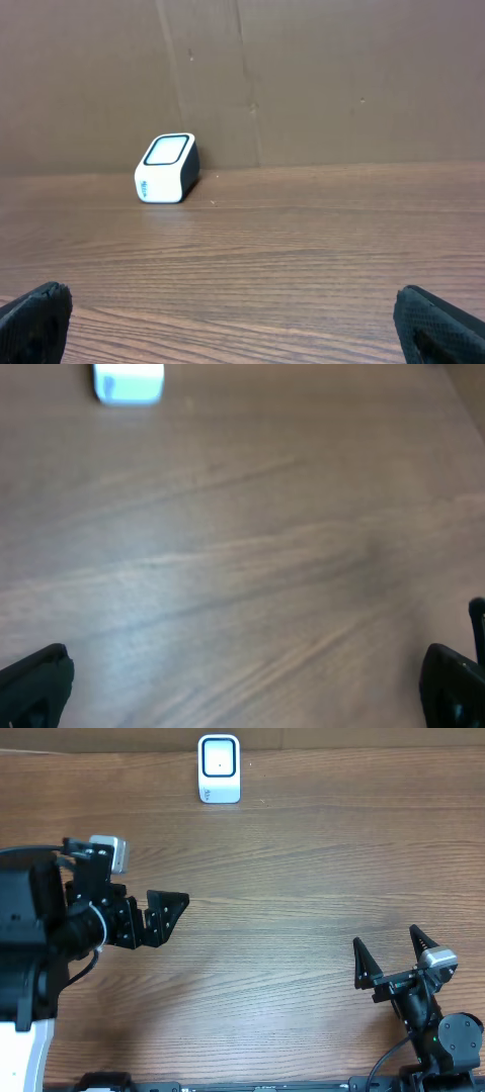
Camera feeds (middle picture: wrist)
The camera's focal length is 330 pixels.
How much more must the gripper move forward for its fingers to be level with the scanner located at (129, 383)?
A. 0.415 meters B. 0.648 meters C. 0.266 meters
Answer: A
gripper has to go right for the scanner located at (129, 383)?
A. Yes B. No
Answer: B
